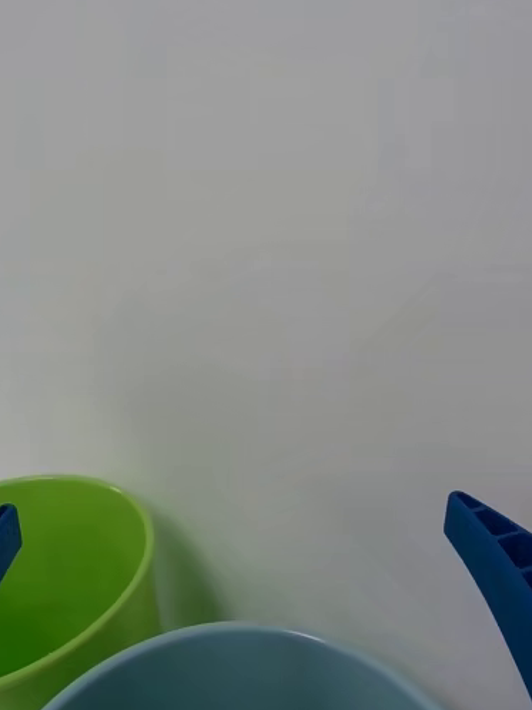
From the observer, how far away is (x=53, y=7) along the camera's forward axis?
27.9cm

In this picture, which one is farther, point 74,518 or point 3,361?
point 3,361

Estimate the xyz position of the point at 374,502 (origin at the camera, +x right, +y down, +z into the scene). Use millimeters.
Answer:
(42, 58, 223)

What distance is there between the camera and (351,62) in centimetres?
17.9

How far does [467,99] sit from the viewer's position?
15.9 cm

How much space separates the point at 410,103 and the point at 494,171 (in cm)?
3.3

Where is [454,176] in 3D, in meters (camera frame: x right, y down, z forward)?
(0.055, -0.052, 0.167)

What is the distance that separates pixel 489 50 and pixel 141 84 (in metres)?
0.156

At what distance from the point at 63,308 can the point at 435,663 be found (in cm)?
28.7

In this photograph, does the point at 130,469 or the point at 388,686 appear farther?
the point at 130,469

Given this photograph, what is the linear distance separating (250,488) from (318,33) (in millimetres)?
196

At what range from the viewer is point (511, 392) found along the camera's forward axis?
0.174 meters

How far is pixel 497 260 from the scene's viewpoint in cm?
16.5

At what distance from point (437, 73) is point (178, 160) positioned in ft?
0.396

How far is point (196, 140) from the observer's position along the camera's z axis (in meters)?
0.235

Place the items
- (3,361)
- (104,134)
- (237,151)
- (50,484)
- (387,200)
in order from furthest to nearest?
(3,361), (50,484), (104,134), (237,151), (387,200)

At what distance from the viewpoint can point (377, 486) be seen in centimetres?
22.0

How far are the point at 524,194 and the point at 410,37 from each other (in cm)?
5.7

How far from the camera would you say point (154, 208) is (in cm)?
26.6

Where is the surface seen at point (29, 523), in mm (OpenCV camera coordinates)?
(-158, 113, 362)

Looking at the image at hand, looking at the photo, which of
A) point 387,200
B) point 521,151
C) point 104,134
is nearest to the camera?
point 521,151

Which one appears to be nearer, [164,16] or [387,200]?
[387,200]

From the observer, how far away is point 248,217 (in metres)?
0.227
